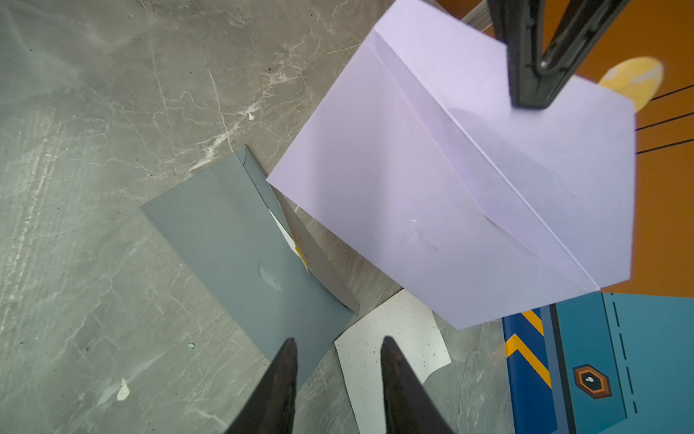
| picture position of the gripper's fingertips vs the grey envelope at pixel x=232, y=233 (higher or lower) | lower |
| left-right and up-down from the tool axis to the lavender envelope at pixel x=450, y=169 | right by 6.1 cm, then up by 4.7 cm |
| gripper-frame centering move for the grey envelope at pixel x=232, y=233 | left by 10.7 cm, then down by 3.6 cm |
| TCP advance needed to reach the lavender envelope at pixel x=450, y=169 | 7.0 cm |
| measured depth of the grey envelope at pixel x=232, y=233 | 23.8 cm |
